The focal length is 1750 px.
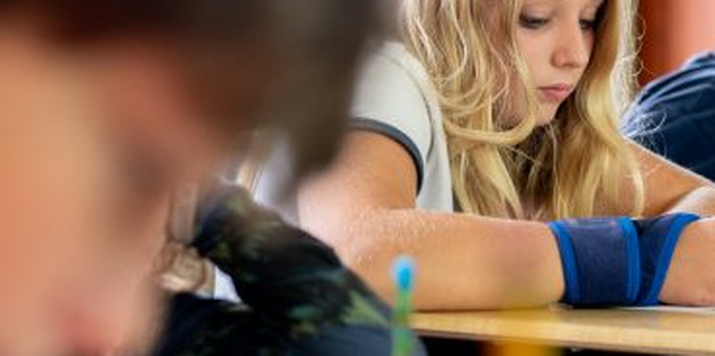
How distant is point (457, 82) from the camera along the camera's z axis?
1890mm

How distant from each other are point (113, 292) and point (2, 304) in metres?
0.02

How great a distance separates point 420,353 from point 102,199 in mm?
972

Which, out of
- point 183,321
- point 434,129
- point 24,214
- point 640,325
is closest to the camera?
point 24,214

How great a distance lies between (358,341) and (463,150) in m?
0.73

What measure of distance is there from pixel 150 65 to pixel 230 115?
1 centimetres

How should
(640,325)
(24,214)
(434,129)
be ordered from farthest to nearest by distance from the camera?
(434,129)
(640,325)
(24,214)

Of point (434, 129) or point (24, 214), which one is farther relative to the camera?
point (434, 129)

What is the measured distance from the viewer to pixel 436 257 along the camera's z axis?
5.19 feet

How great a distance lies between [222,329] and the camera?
1.25m

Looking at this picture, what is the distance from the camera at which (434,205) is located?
6.04 feet

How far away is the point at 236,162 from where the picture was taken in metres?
0.24

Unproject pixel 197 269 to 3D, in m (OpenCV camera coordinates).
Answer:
(-0.12, 0.07, 1.31)

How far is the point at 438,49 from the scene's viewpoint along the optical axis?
192 centimetres

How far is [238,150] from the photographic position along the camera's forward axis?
23 centimetres

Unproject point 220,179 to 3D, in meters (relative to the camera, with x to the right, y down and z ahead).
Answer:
(-0.02, 0.00, 0.25)

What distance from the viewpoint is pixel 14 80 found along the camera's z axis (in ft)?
0.68

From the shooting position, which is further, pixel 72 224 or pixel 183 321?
pixel 183 321

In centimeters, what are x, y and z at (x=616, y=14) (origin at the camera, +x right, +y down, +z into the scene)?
(30, -19, 201)

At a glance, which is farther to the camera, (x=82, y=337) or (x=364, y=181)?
(x=364, y=181)

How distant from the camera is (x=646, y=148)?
7.81 feet

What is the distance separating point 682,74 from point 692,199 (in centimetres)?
57
